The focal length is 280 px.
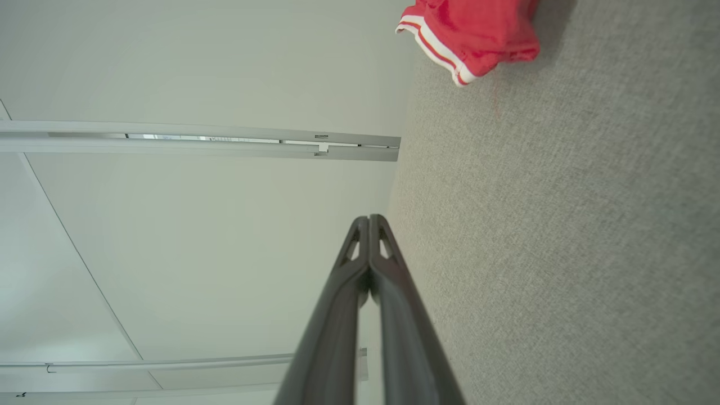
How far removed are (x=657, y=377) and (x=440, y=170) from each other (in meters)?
0.214

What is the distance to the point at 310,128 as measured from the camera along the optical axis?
0.706 m

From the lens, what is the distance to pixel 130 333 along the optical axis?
2.950 ft

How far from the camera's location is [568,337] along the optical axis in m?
0.143

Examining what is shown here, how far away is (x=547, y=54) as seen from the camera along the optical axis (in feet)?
0.513

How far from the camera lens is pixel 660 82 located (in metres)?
0.103

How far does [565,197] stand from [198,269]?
910 millimetres

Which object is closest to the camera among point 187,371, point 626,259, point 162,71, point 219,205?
point 626,259

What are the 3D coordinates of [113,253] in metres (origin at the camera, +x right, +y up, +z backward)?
(-0.671, -0.145, -0.743)

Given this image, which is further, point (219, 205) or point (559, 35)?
point (219, 205)

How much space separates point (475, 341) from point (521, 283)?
76 mm

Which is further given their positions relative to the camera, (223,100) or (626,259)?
(223,100)

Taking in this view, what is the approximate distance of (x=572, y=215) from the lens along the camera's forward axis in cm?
14.2

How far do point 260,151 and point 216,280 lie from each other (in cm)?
43.9

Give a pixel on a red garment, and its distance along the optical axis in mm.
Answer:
(472, 31), 157 mm

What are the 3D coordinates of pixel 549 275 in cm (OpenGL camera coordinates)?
(10.8, -4.2, -15.5)

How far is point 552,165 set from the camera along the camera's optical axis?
0.154m

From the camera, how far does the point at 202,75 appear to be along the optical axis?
602 mm
